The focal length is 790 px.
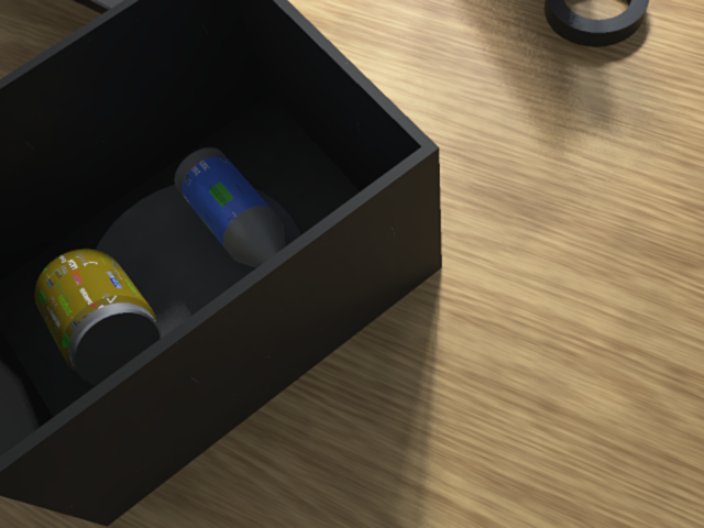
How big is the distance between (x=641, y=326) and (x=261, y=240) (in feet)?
1.203

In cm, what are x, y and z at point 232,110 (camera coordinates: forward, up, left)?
(87.7, 17.1, 13.3)

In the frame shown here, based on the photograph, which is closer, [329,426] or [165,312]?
[329,426]

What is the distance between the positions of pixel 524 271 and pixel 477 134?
0.547ft

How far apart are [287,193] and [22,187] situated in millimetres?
263

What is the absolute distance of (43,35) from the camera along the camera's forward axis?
98.2 centimetres

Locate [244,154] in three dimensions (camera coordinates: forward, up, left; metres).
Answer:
(0.870, 0.121, 0.119)

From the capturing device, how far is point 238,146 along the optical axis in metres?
0.876

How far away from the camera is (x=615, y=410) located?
2.336 ft

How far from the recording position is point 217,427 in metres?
0.716

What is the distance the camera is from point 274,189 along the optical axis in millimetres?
847

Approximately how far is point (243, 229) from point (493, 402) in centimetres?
28.1

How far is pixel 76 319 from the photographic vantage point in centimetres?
66.0

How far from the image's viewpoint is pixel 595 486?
687 mm

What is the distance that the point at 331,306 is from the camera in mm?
681

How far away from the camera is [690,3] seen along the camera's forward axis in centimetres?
89.0

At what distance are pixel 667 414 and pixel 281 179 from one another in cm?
44.9

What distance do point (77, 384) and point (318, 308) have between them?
0.920ft

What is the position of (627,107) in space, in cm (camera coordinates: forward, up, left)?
(84.3, 16.8, -29.5)

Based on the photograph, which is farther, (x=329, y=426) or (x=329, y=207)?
(x=329, y=207)
